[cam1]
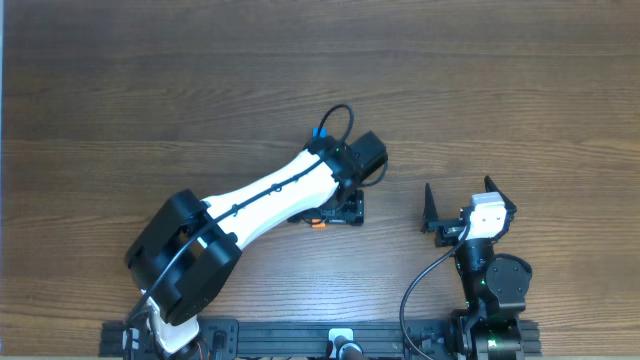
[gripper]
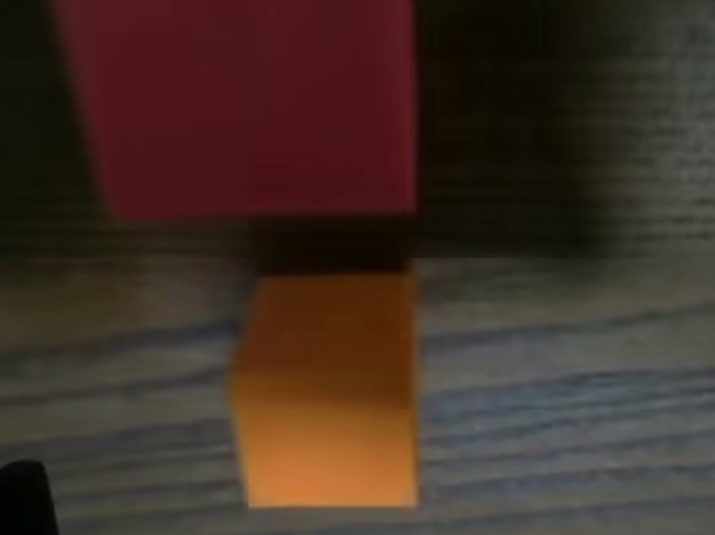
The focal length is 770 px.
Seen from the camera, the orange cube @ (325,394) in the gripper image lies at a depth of 10.3 cm.
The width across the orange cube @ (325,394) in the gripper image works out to 2.5 cm.
